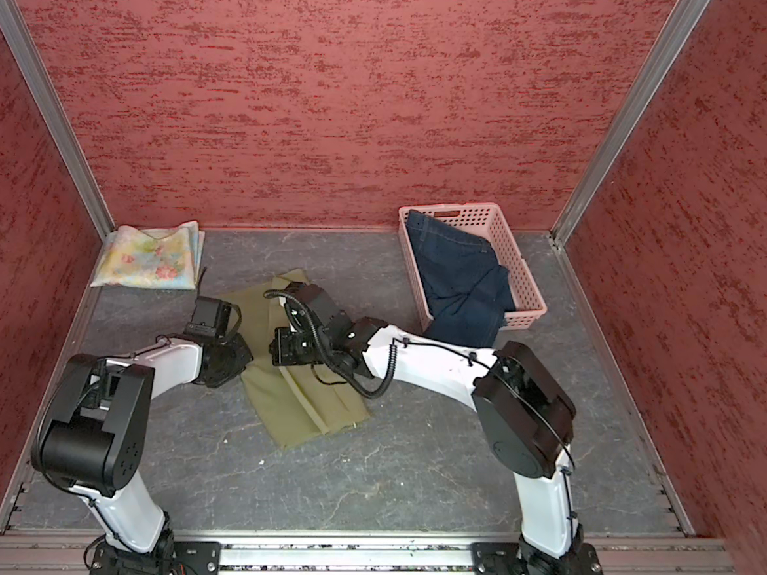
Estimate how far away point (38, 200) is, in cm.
97.1
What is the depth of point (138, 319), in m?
1.067
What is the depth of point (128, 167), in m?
1.123
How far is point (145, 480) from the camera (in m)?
0.851
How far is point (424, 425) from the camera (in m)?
0.914
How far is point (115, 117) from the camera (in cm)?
101.9
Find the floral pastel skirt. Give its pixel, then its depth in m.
(157, 256), 1.147 m
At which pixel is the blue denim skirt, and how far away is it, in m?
(442, 245), 1.174 m
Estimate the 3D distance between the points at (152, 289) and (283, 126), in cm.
47.8
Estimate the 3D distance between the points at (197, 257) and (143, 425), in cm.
69.4
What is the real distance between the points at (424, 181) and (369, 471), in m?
0.673
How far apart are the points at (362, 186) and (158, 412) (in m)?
0.683
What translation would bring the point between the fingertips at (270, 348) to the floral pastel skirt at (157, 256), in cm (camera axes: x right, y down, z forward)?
-29.5, -18.5, 24.3
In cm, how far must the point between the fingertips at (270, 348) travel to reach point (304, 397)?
11.6
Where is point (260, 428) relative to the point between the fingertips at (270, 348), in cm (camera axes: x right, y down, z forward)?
-1.8, 15.3, -0.3
